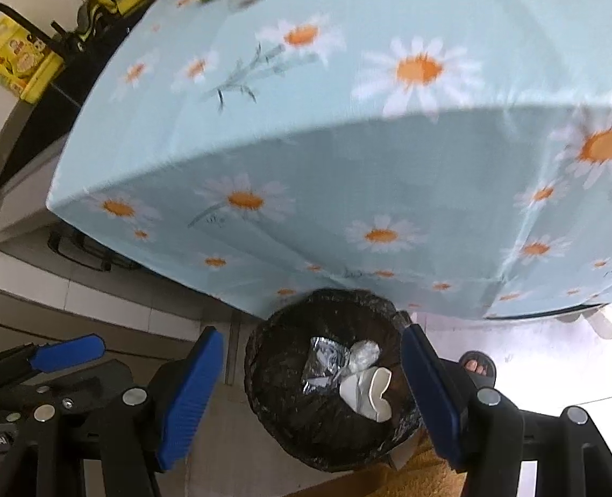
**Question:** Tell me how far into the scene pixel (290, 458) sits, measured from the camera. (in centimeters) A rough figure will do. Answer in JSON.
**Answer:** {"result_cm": 88}

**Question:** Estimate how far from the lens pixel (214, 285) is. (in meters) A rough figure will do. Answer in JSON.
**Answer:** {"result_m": 0.41}

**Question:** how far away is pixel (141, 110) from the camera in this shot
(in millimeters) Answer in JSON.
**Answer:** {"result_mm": 198}

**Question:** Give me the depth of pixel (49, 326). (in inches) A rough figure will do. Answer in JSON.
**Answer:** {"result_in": 24}

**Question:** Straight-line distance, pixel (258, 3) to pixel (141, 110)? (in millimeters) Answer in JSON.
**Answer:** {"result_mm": 119}

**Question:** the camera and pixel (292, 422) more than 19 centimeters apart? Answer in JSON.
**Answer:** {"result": true}

